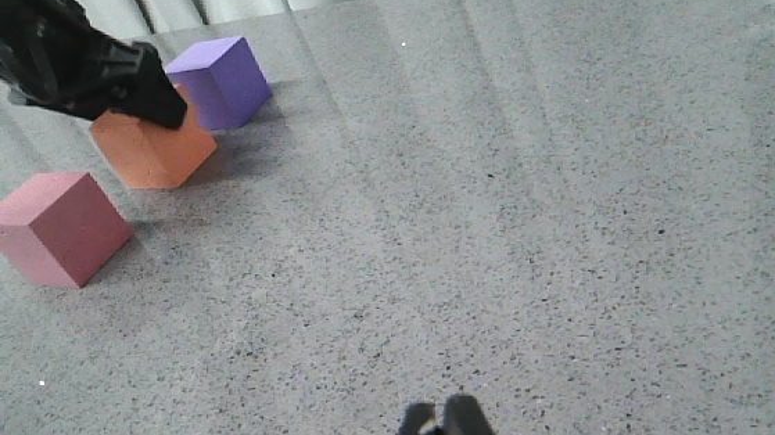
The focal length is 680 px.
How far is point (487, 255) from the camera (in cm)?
38.4
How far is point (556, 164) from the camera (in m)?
0.43
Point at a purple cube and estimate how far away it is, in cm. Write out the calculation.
Location: (219, 72)
Endpoints: (197, 43), (248, 120)
Apparent size = sqrt((248 - 197)**2 + (120 - 43)**2) = 92 px
Real size ~ 8.2 cm
Depth = focal length * real size / apparent size = 680 * 8.2 / 92 = 60.6 cm
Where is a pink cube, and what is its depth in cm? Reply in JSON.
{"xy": [63, 226], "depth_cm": 46.9}
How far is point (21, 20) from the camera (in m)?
0.43
